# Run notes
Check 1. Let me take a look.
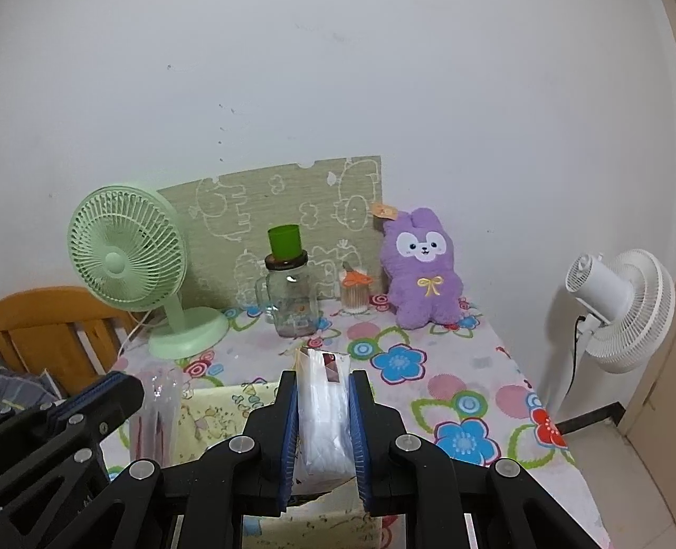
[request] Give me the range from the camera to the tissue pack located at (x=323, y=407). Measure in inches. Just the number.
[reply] 4.1
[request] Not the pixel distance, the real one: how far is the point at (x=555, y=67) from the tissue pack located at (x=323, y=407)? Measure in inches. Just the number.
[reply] 31.7
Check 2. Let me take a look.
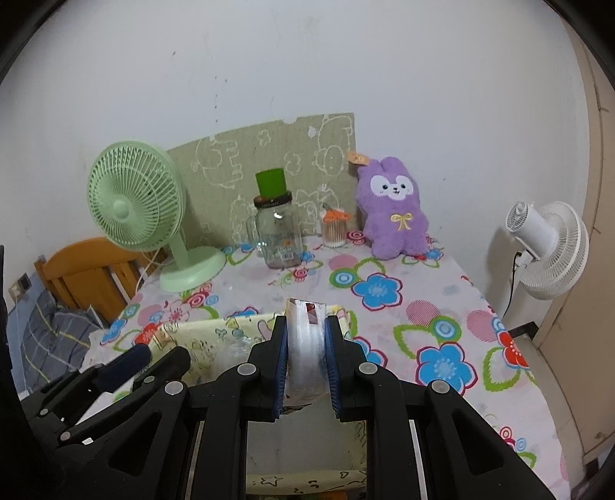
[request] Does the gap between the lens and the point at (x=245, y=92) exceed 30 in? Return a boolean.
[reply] False
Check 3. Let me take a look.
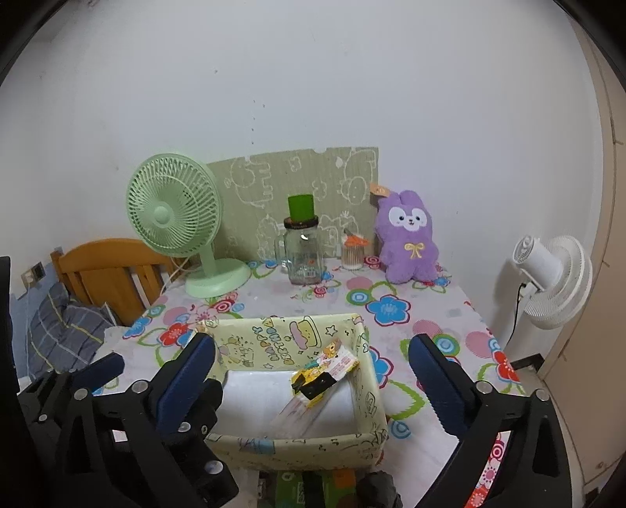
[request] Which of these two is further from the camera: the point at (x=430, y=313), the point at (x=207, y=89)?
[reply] point at (x=207, y=89)
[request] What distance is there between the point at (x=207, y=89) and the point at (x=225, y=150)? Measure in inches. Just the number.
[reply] 7.3
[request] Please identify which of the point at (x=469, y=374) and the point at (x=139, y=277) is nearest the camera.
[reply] point at (x=469, y=374)
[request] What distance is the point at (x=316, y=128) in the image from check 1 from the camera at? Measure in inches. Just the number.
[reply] 21.9
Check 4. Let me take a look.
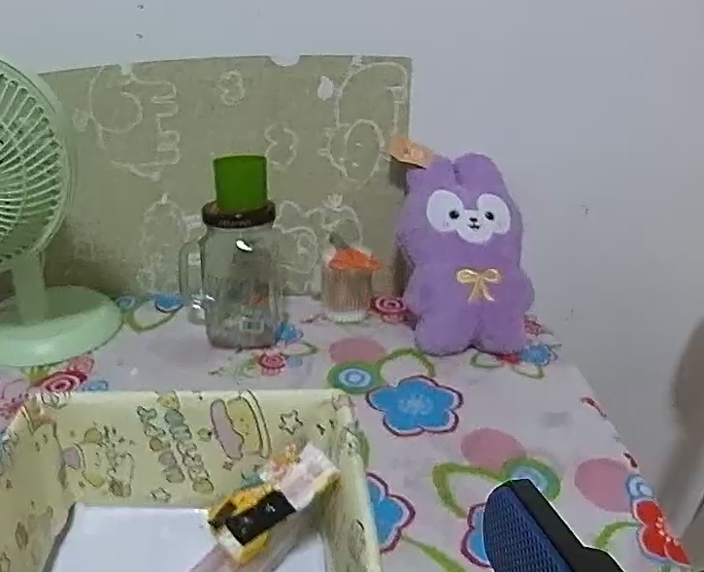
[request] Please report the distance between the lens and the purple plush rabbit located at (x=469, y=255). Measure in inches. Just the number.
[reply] 23.0
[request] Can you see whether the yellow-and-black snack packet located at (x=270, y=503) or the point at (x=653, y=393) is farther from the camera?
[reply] point at (x=653, y=393)
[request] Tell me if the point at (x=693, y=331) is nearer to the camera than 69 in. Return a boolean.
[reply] True
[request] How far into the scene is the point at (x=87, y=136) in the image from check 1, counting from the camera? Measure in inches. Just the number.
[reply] 20.3
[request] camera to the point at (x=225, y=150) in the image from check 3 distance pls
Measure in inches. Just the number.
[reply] 20.8
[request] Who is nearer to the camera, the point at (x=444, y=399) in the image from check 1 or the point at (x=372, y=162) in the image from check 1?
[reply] point at (x=444, y=399) in the image from check 1
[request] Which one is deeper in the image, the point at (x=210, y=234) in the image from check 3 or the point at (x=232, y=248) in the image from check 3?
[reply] point at (x=232, y=248) in the image from check 3
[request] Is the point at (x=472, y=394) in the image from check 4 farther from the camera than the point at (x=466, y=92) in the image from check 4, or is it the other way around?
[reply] point at (x=466, y=92) in the image from check 4
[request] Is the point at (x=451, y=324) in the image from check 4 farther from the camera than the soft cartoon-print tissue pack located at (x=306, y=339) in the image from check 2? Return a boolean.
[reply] True
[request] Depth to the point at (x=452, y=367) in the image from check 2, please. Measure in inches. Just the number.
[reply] 8.7
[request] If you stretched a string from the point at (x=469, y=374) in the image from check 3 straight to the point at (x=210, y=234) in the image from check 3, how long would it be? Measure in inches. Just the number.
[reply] 19.5
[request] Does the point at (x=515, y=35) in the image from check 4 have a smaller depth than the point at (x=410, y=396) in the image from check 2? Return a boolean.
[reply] False
